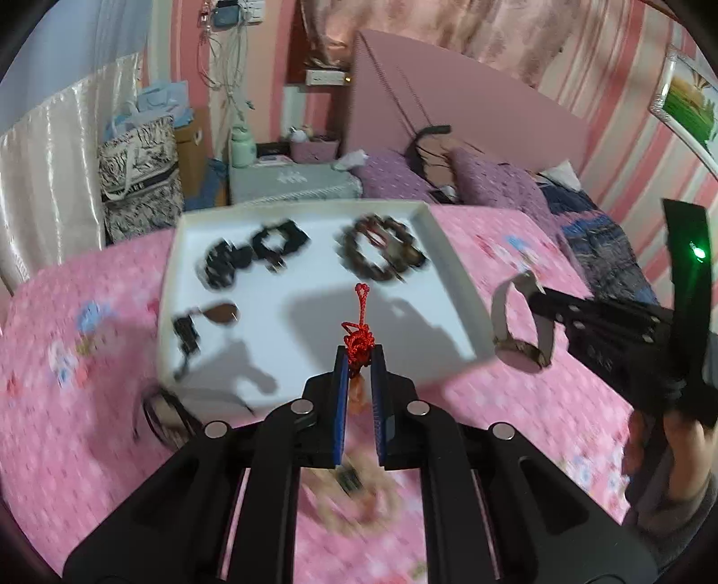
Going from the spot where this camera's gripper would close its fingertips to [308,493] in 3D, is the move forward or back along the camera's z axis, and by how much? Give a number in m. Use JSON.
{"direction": "forward", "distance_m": 0.055}

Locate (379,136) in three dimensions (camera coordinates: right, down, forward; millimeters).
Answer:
(88, -642, 1054)

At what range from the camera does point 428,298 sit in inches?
13.19

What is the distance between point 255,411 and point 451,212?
0.428 metres

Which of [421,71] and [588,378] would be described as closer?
[588,378]

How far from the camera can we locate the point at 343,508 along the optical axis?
0.540ft

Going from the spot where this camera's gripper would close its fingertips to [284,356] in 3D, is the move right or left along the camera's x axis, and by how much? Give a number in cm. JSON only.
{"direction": "left", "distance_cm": 7.3}

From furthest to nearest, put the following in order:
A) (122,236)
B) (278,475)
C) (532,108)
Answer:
(532,108), (122,236), (278,475)

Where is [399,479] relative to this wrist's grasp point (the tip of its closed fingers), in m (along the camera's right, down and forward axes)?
(0.034, 0.125, 0.058)

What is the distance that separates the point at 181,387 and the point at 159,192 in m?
0.669

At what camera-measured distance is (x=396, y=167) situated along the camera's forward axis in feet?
3.465

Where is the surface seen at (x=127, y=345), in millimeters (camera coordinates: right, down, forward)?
(-249, 63, 217)

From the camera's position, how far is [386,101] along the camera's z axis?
93.2 cm

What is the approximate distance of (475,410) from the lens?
0.259 metres

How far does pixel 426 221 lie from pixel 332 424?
0.361m

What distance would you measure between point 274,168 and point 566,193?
173.8 cm

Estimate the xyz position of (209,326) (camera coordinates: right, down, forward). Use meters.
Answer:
(-0.155, 0.041, 0.257)

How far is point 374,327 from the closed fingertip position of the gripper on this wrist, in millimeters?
167

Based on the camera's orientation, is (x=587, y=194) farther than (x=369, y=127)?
Yes

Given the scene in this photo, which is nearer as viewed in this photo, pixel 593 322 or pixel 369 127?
pixel 593 322

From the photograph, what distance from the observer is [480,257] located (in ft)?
1.280

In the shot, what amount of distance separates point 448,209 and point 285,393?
400mm

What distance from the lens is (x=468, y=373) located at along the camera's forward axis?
11.11 inches

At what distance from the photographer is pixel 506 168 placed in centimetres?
100.8

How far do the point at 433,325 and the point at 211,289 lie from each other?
0.260 metres

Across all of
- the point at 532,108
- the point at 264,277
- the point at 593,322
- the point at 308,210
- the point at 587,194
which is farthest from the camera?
the point at 587,194

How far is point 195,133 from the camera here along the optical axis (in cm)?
73.7
